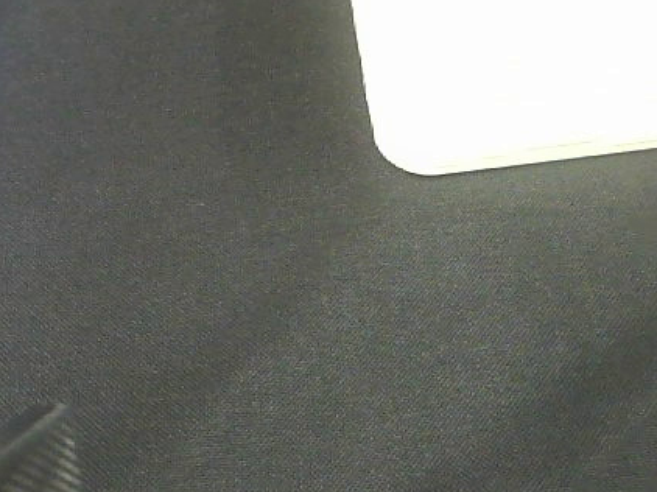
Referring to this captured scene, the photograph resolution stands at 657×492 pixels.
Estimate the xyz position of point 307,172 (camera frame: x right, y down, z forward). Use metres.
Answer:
(-0.011, -0.040, 0.423)

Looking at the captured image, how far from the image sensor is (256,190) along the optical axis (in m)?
0.419

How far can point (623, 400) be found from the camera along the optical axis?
1.089 feet

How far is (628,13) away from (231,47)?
0.249m

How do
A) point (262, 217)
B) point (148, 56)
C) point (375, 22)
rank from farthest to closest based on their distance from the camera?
point (148, 56) > point (262, 217) > point (375, 22)

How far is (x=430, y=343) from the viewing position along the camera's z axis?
1.171ft

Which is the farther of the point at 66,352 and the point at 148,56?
the point at 148,56

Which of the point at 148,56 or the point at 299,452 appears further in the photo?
the point at 148,56

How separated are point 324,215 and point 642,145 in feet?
0.559

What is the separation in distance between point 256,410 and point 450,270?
115 mm

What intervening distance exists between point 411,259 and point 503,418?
92 millimetres

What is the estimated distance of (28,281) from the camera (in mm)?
398

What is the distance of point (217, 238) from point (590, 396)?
0.197 meters

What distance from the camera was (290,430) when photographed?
0.340 m

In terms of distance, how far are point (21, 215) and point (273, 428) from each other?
0.187 metres

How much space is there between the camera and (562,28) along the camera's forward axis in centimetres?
32.5

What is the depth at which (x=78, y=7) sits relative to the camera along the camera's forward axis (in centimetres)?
52.2

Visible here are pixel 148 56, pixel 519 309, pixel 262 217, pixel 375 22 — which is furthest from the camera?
pixel 148 56

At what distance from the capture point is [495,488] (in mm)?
317

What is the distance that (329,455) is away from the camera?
13.07 inches

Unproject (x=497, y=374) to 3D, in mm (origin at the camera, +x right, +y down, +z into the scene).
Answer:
(76, 58, 345)

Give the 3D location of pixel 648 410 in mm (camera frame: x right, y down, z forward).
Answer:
(137, 70, 328)

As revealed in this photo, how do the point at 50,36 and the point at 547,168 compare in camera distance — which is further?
the point at 50,36
